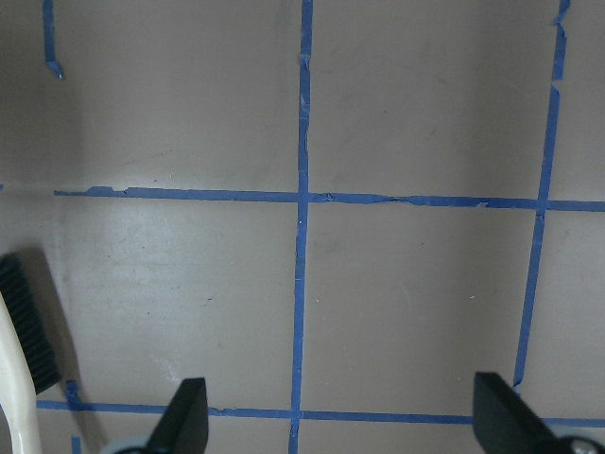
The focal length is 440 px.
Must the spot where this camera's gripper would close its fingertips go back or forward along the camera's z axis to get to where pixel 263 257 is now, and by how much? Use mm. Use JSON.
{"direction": "forward", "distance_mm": 291}

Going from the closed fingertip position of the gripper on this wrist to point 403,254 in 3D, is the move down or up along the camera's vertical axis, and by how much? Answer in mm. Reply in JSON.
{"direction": "up", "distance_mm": 29}

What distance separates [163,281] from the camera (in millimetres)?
457

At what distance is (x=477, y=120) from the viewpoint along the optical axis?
1.384 feet

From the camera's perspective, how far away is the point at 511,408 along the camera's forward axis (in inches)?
4.75

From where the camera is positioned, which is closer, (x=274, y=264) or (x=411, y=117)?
(x=411, y=117)

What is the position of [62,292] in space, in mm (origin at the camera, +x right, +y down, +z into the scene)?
(-254, 69, 461)

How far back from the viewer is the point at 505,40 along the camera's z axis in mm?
408

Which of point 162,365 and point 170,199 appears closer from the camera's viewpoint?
point 170,199

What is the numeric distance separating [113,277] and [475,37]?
1.401 feet

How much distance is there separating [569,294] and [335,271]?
0.244 metres

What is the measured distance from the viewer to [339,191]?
43.7 cm

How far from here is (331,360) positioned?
0.471 m

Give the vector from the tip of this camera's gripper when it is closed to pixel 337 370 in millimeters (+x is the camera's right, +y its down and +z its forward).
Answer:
(23, 96, 313)

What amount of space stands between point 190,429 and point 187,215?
337 millimetres

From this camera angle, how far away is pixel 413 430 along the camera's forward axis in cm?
48.5

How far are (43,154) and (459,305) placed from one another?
448 millimetres

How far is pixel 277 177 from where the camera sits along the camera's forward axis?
43.5cm

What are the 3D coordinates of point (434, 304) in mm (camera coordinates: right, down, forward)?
(135, 80, 457)

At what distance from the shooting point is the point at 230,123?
1.398 ft

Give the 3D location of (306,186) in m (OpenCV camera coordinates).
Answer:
(0.002, -0.040, 0.436)

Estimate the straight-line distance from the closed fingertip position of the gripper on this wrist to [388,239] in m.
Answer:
0.298

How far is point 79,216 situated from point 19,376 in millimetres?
160

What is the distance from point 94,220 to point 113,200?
0.100 feet

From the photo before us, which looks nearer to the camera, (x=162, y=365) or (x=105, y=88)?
(x=105, y=88)
